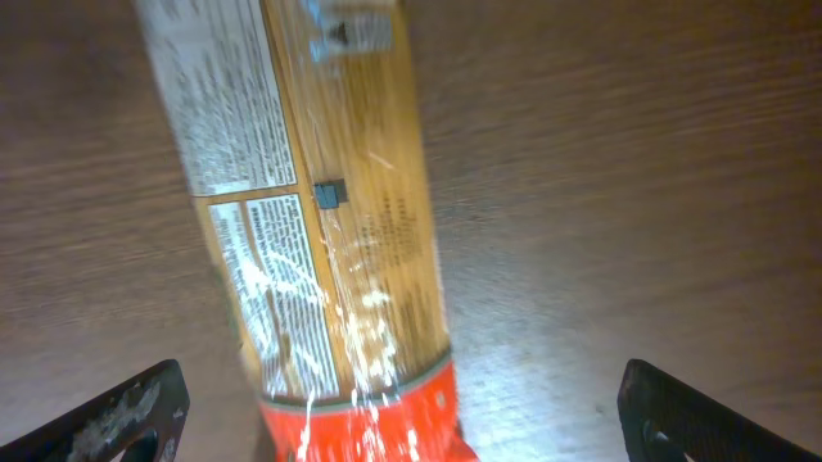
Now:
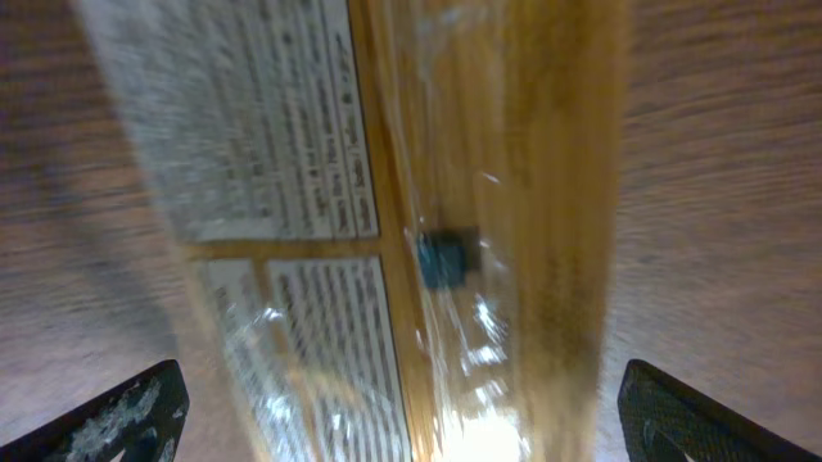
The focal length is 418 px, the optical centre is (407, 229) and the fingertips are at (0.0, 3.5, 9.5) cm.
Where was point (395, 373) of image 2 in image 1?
[311, 257]
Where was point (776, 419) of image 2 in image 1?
[585, 329]
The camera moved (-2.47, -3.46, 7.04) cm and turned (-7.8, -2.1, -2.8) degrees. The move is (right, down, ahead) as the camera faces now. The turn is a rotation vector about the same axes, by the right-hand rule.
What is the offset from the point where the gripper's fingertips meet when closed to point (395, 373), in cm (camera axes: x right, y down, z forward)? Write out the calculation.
In image 1: (311, 257)
Lens distortion: small
With the camera's turn undone = (311, 257) rotated by (7.8, 2.1, 2.8) degrees = (327, 196)
Parallax in y = 196 - 373 = -177 px
Pixels from centre = 196 - 229 = -33 px
Depth = (focal length × move down - pixels from centre × move ahead) / parallax = (418 × (-3.46) - (-33) × 7.04) / (-177) = (-1446.28 - (-232.32)) / (-177) = -1213.96 / (-177) = 6.9 cm
Right of the camera = (x - centre x) × depth / focal length = (395 - 407) × 6.9 / 418 = -0.2 cm
Down from the camera = (y - centre y) × depth / focal length = (373 - 229) × 6.9 / 418 = 2.4 cm
From the fingertips = (right, down, depth) - fingertips = (-0.2, 2.4, 6.9) - (0.0, 3.5, 9.5) = (-0.2, -1.1, -2.6) cm
Would closing now pinch that exact spot? no
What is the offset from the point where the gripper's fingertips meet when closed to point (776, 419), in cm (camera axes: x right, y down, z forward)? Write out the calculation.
In image 1: (585, 329)
Lens distortion: small
With the camera's turn undone = (585, 329) rotated by (7.8, 2.1, 2.8) degrees = (595, 280)
Parallax in x = 595 - 776 = -181 px
Pixels from centre = 595 - 407 = 188 px
Depth = (focal length × move right - pixels from centre × move ahead) / parallax = (418 × (-2.47) - 188 × 7.04) / (-181) = (-1032.46 - 1323.52) / (-181) = -2355.98 / (-181) = 13.0 cm
Right of the camera ≈ 11.6 cm
Down from the camera ≈ 6.0 cm
From the fingertips = (right, down, depth) - fingertips = (11.6, 6.0, 13.0) - (0.0, 3.5, 9.5) = (11.6, 2.5, 3.5) cm
Would closing now pinch that exact spot? no
